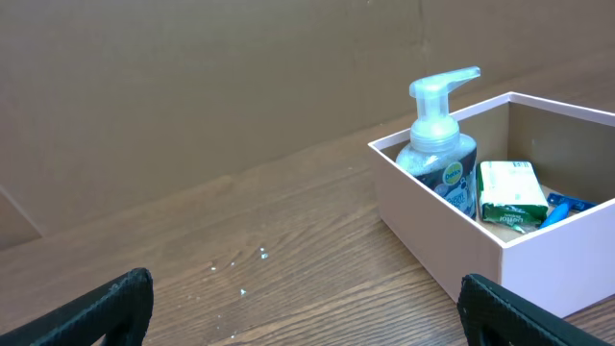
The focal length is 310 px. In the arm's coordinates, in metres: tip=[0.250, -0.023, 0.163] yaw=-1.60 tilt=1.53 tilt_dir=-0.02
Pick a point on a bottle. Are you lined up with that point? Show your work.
Bottle: at (436, 158)
Where the gripper would land, going straight down: below the image
Gap right in the image ≈ 0.102 m
Gap up in the image ≈ 0.191 m
Image right, in the arm's axes = (cos(yaw), sin(yaw)) = (cos(-1.60), sin(-1.60)) = (-0.029, -1.000)
Image up, in the arm's axes = (-sin(yaw), cos(yaw)) = (1.000, -0.029)
Move = gap right * image right + gap up * image up = 0.102 * (-0.029, -1.000) + 0.191 * (1.000, -0.029) = (0.188, -0.108) m
New position = tip + move = (0.250, -0.023) + (0.188, -0.108) = (0.438, -0.131) m
Distance to move = sqrt(0.188^2 + (-0.108)^2) = 0.217 m
Lined up (within 0.02 m)? 0.217 >= 0.02, so no
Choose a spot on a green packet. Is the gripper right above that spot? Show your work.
Green packet: at (511, 196)
Where the gripper would land, going straight down: below the image
Gap right in the image ≈ 0.179 m
Gap up in the image ≈ 0.202 m
Image right, in the arm's axes = (cos(yaw), sin(yaw)) = (cos(-1.60), sin(-1.60)) = (-0.029, -1.000)
Image up, in the arm's axes = (-sin(yaw), cos(yaw)) = (1.000, -0.029)
Move = gap right * image right + gap up * image up = 0.179 * (-0.029, -1.000) + 0.202 * (1.000, -0.029) = (0.197, -0.185) m
New position = tip + move = (0.250, -0.023) + (0.197, -0.185) = (0.447, -0.208) m
Distance to move = sqrt(0.197^2 + (-0.185)^2) = 0.270 m
Lined up (within 0.02 m)? 0.270 >= 0.02, so no
